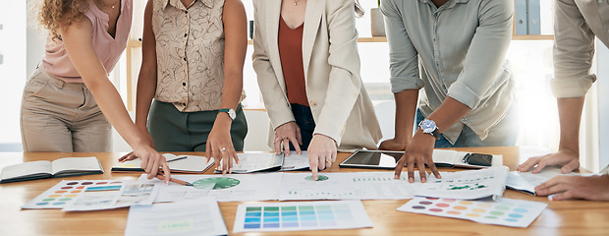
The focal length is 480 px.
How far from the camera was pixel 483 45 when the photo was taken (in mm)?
1461

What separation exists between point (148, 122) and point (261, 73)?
0.52 meters

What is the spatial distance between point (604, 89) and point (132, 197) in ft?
10.0

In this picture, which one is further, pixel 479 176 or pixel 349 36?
pixel 349 36

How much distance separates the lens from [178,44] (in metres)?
1.74

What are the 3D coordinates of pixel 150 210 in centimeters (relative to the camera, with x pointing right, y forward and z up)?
(-31, 96, -19)

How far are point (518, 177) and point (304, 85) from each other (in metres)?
0.79

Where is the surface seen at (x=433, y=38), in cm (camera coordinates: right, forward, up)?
(45, 167, 28)

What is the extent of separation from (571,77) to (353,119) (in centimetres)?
69

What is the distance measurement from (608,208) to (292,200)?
2.07ft

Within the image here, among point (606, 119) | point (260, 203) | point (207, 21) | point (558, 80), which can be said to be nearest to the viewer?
point (260, 203)

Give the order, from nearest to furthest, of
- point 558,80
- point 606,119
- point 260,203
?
point 260,203 → point 558,80 → point 606,119

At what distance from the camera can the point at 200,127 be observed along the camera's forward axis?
1.79m

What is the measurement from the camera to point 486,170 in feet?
3.99

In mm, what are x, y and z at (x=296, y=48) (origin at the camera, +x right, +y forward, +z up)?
(-28, 1635, 236)

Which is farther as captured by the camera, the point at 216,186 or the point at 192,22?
the point at 192,22

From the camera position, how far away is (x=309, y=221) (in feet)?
2.91

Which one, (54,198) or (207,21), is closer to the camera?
(54,198)

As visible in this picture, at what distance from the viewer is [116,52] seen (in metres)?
1.85

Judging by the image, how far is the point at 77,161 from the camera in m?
1.43

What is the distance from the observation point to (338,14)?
1.54 meters

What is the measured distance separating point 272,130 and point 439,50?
27.1 inches

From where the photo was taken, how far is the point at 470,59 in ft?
4.78
